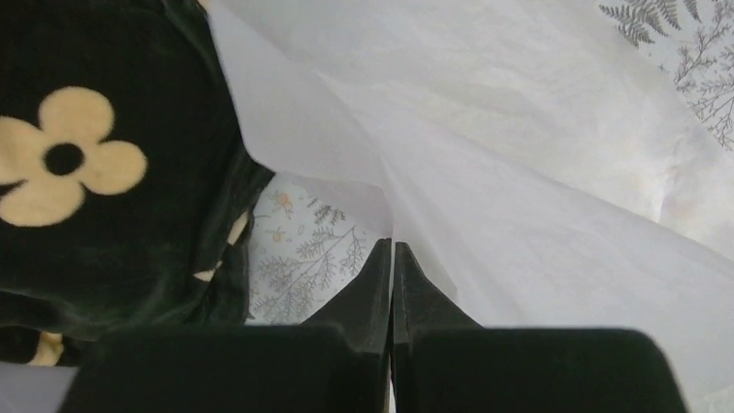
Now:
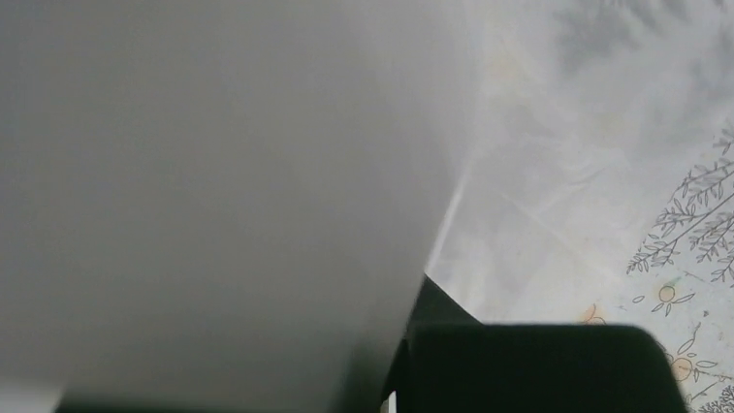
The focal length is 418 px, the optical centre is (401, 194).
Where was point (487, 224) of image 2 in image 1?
[573, 134]
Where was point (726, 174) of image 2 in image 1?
[704, 104]
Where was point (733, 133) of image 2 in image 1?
[706, 83]
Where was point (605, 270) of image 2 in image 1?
[638, 158]
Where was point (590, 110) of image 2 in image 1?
[627, 73]
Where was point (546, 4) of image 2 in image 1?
[602, 22]
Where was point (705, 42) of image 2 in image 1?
[688, 36]
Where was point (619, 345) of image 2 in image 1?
on the gripper
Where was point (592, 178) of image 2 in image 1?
[629, 109]
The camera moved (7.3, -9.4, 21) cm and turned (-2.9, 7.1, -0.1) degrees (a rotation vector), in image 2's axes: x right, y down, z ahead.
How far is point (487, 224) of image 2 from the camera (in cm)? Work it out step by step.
Same point in image 1: (573, 134)
Lens distortion: small
With the camera's turn undone = (573, 134) rotated by (2.9, -7.1, 0.1) degrees = (516, 115)
Disparity in y = 115 - 224 = -109 px
Pixels from centre = 115 - 194 = -79 px
Depth = (focal length * move down - pixels from centre * move ahead) / disparity = (418 * (-9.4) - (-79) * 21) / (-109) = (-3929.2 - (-1659)) / (-109) = -2270.2 / (-109) = 20.8 cm
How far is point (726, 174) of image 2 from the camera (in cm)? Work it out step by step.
Same point in image 1: (704, 104)
Lens distortion: small
With the camera's turn undone = (704, 104) rotated by (2.9, -7.1, 0.1) degrees = (634, 90)
Disparity in x = 634 - 726 = -92 px
Pixels from centre = 634 - 401 = 233 px
Depth = (focal length * move right - pixels from centre * move ahead) / disparity = (418 * 7.3 - 233 * 21) / (-92) = (3051.4 - 4893) / (-92) = -1841.6 / (-92) = 20.0 cm
